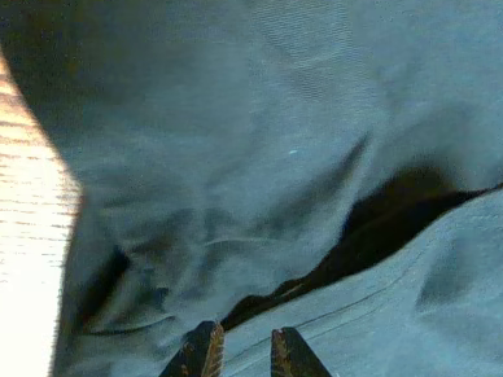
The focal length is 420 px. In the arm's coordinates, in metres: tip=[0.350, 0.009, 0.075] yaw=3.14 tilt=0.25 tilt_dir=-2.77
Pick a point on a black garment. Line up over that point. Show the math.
Black garment: at (256, 95)
Where the gripper would land: (200, 204)
Offset right in the image ≈ 0.022 m
Offset up in the image ≈ 0.044 m
Image right, in the arm's axes = (cos(yaw), sin(yaw)) = (cos(3.14), sin(3.14)) = (-1.000, 0.002)
Image up, in the arm's axes = (-sin(yaw), cos(yaw)) = (-0.002, -1.000)
Move = offset right × image right + offset up × image up = 0.022 × (-1.000, 0.002) + 0.044 × (-0.002, -1.000) = (-0.022, -0.044) m
Goal = tip + move = (0.350, 0.009) + (-0.022, -0.044) = (0.328, -0.035) m
Length of the move = √((-0.022)² + (-0.044)²) = 0.049 m
Lined up already (within 0.02 m)? 0.049 ≥ 0.02, so no
